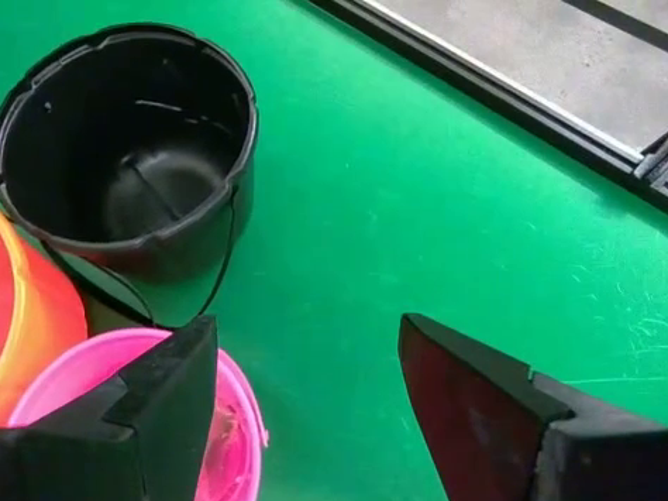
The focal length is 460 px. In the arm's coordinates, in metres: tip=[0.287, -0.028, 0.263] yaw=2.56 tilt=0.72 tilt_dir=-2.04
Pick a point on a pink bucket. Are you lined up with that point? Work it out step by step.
Pink bucket: pixel (88, 364)
Where the gripper would land if it went straight down: (317, 396)
Error right in the image ≈ -0.143 m
Error up in the image ≈ 0.012 m
Image right, in the arm's axes = (cos(yaw), sin(yaw)) = (cos(2.56), sin(2.56)) = (-0.836, 0.549)
Image up, in the arm's axes = (-sin(yaw), cos(yaw)) = (-0.549, -0.836)
Move = error right × image right + error up × image up = -0.143 × (-0.836, 0.549) + 0.012 × (-0.549, -0.836) = (0.113, -0.089) m
Goal = tip + move = (0.287, -0.028) + (0.113, -0.089) = (0.400, -0.117) m
Length of the move = √(0.113² + (-0.089)²) = 0.144 m
Lined up (within 0.02 m)? 0.144 ≥ 0.02, so no
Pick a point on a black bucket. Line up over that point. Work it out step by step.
Black bucket: pixel (121, 143)
Where the gripper would land if it went straight down: (317, 396)
Error right in the image ≈ -0.168 m
Error up in the image ≈ 0.214 m
Image right, in the arm's axes = (cos(yaw), sin(yaw)) = (cos(2.56), sin(2.56)) = (-0.836, 0.549)
Image up, in the arm's axes = (-sin(yaw), cos(yaw)) = (-0.549, -0.836)
Move = error right × image right + error up × image up = -0.168 × (-0.836, 0.549) + 0.214 × (-0.549, -0.836) = (0.023, -0.271) m
Goal = tip + move = (0.287, -0.028) + (0.023, -0.271) = (0.310, -0.299) m
Length of the move = √(0.023² + (-0.271)²) = 0.272 m
Lined up to begin with (within 0.02 m)? 0.272 ≥ 0.02, so no
